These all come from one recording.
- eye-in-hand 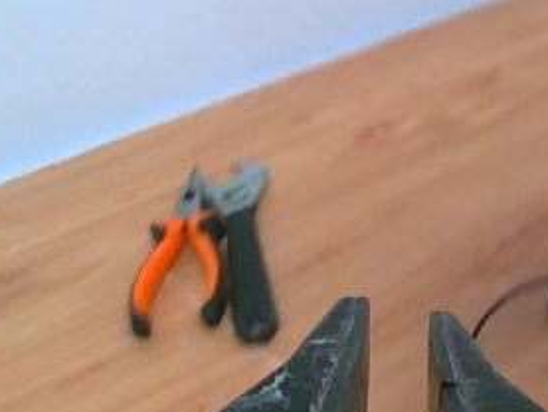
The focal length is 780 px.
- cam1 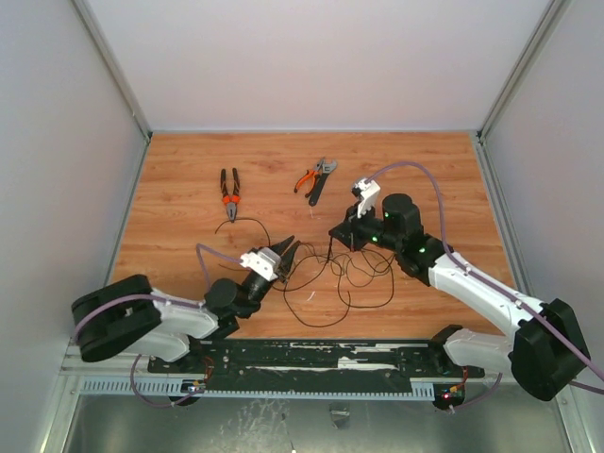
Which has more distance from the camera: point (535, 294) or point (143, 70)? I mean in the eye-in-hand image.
point (143, 70)

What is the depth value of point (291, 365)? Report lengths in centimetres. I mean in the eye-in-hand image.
~10.9 centimetres

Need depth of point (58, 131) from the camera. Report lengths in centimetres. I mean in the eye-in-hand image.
~67.1 centimetres

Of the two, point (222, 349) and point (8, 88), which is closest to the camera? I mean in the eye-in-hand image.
point (222, 349)

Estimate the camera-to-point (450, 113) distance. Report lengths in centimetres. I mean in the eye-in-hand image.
~60.8 centimetres

